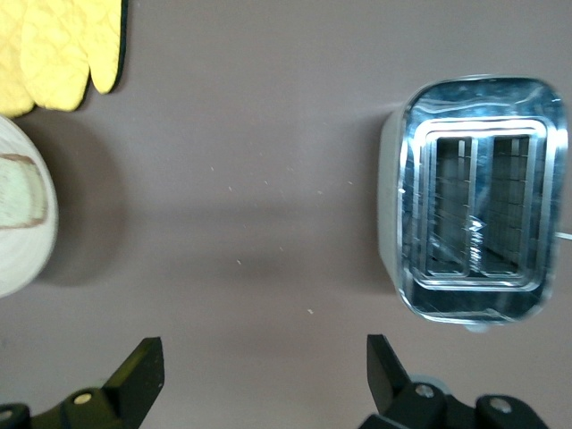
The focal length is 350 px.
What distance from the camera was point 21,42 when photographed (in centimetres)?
53.4

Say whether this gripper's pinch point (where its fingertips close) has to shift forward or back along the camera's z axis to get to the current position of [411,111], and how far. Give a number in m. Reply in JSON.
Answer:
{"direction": "forward", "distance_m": 0.169}

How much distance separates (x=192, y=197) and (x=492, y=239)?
425 mm

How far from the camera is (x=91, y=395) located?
0.346 feet

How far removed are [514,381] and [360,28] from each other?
0.580 meters

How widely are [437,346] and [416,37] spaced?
0.462m

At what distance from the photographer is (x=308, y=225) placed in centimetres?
54.0

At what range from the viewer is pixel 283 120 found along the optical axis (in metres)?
0.521

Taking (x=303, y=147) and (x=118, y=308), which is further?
(x=118, y=308)

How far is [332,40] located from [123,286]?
52.3cm

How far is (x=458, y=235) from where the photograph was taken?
35.4 cm

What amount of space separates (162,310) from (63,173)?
11.29 inches

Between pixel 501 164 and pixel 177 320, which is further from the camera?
pixel 177 320

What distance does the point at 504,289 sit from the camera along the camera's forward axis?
0.344 meters

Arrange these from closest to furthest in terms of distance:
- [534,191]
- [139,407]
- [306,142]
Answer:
[139,407], [534,191], [306,142]

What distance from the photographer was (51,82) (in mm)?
540

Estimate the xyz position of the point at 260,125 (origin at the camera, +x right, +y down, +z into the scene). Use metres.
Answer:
(-0.042, -0.138, 0.527)

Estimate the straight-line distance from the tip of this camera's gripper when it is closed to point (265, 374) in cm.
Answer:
47.2

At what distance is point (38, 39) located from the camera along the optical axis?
528 mm

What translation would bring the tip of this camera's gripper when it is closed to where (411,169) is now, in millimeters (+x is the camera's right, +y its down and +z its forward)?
(133, -106, 177)

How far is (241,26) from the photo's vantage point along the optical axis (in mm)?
510

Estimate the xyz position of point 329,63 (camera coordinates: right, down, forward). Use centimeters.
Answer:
(6.0, -22.2, 50.1)

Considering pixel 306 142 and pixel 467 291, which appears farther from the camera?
pixel 306 142

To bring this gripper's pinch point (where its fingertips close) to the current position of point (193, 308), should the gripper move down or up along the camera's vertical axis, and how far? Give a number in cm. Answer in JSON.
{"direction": "down", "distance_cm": 9.8}

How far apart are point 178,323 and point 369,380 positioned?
51.6cm

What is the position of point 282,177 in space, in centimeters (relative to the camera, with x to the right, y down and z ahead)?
(-0.8, -5.9, 53.4)

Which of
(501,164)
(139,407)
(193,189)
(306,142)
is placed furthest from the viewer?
(193,189)
